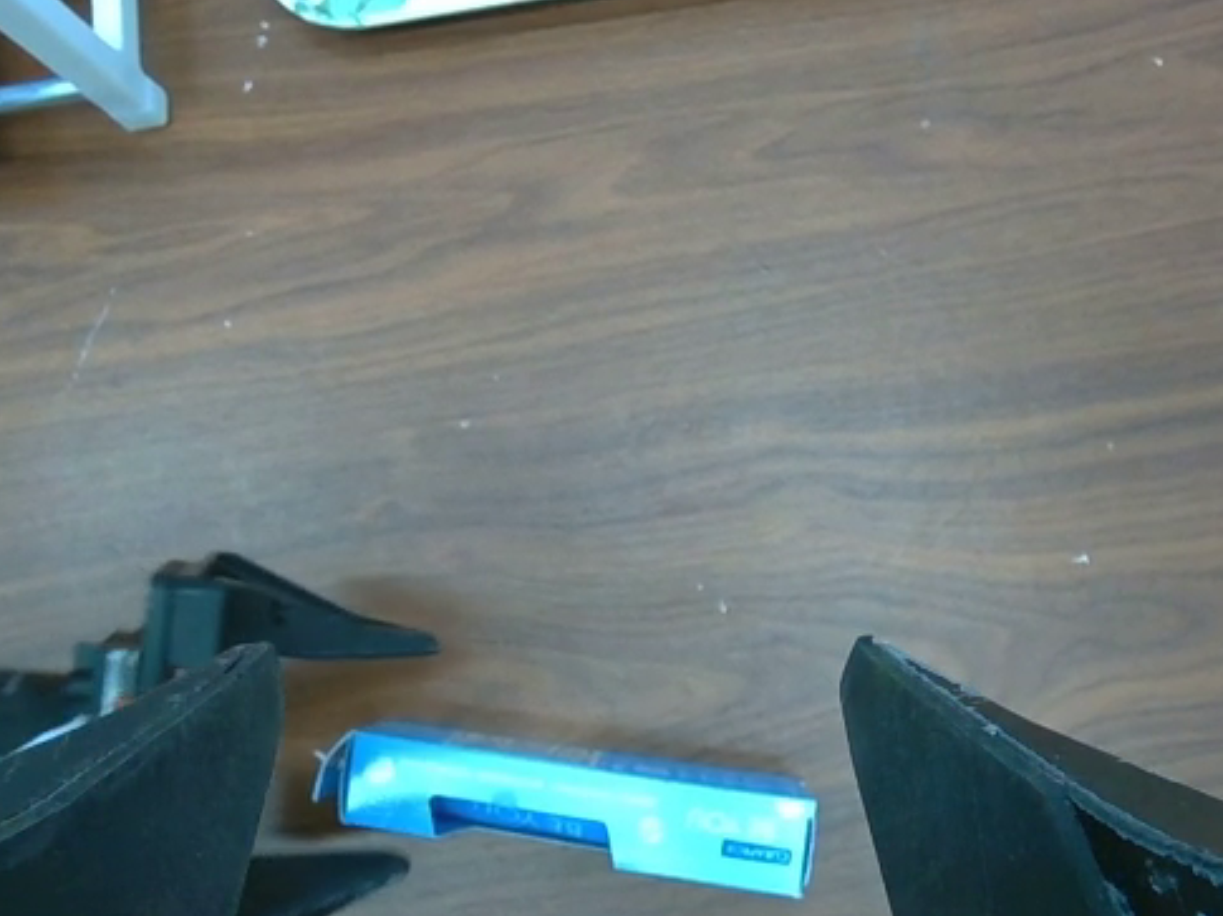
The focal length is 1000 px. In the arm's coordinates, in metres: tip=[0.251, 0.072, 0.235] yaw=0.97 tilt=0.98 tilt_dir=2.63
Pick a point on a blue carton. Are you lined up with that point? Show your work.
Blue carton: pixel (689, 821)
Spot straight below the gripper: (640, 651)
Offset right in the picture: about 0.018 m
Offset up in the picture: about -0.055 m
Picture right, in the arm's axes = (cos(yaw), sin(yaw)) = (cos(0.97), sin(0.97)) = (0.565, 0.825)
Picture up, in the arm's axes = (-sin(yaw), cos(yaw)) = (-0.825, 0.565)
Move = offset right * picture right + offset up * picture up = 0.018 * (0.565, 0.825) + (-0.055) * (-0.825, 0.565) = (0.056, -0.016) m
New position = tip + move = (0.251, 0.072) + (0.056, -0.016) = (0.307, 0.056) m
Distance to move = sqrt(0.056^2 + (-0.016)^2) = 0.058 m
Lined up (within 0.02 m)? 0.058 >= 0.02, so no
